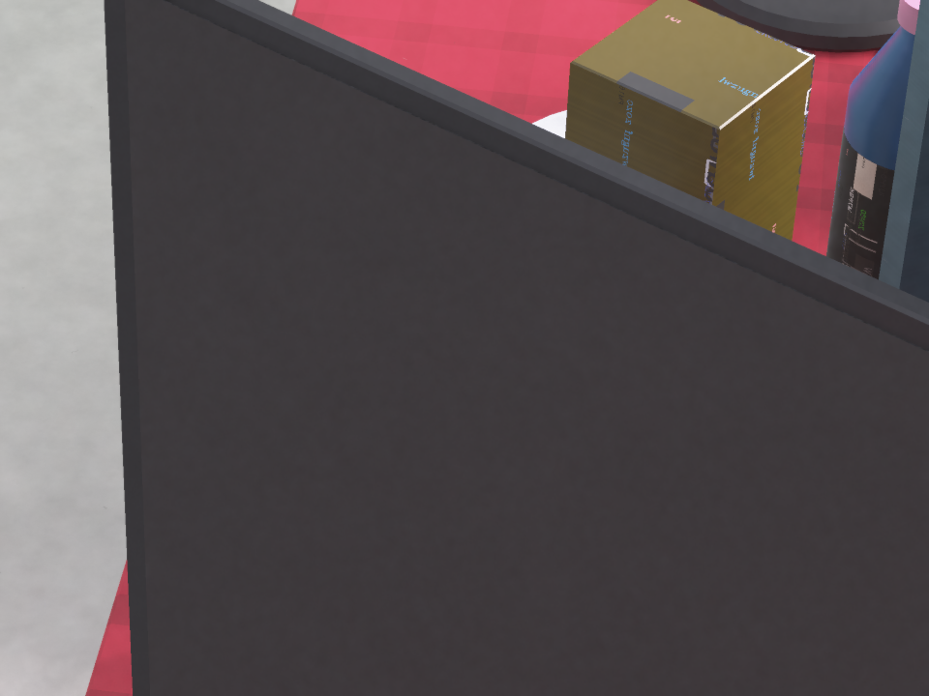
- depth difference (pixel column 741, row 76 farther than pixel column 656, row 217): 0.439 m
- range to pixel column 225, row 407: 1.017 m
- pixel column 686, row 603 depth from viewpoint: 0.926 m
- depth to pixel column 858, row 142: 1.409 m
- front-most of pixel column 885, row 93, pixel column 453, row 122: Pixel column 453, row 122
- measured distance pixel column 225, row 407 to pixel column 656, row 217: 0.213 m
